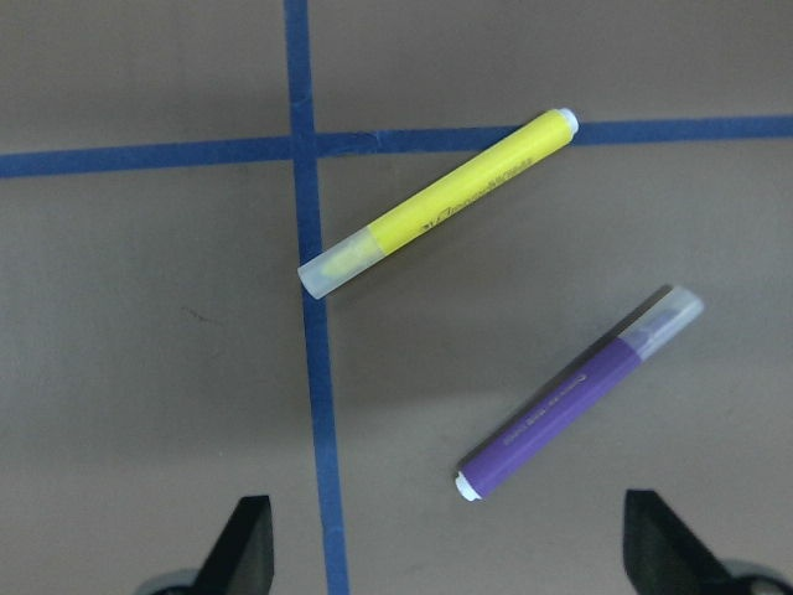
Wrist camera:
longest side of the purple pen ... 5 in
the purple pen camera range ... 10 in
